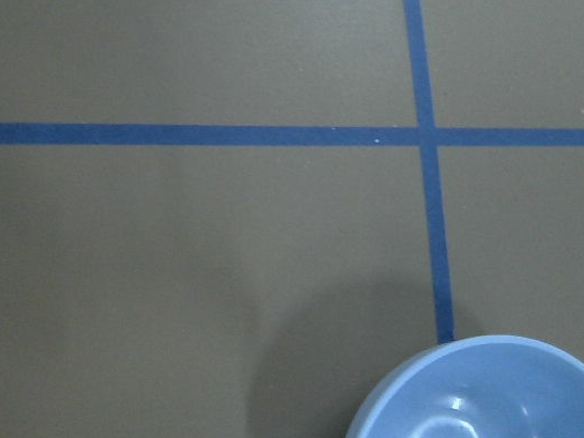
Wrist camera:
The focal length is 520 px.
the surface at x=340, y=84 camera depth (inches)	10
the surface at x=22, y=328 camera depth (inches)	9
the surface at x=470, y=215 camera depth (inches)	11
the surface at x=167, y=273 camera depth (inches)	9
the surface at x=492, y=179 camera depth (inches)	11
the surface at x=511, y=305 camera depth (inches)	11
